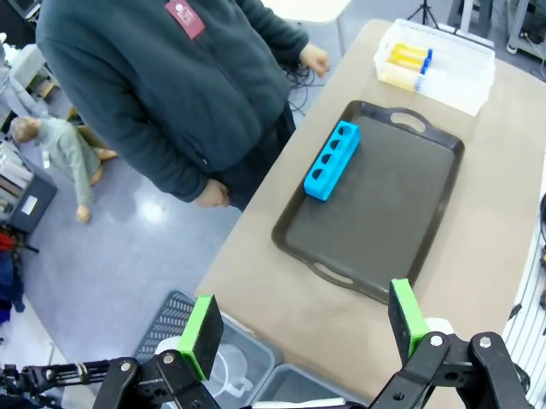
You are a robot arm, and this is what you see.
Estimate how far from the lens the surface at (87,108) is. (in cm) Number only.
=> 45.9
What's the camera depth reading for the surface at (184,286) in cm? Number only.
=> 166.0
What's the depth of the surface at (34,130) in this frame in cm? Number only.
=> 154.3
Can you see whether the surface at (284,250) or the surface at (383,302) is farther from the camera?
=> surface at (284,250)
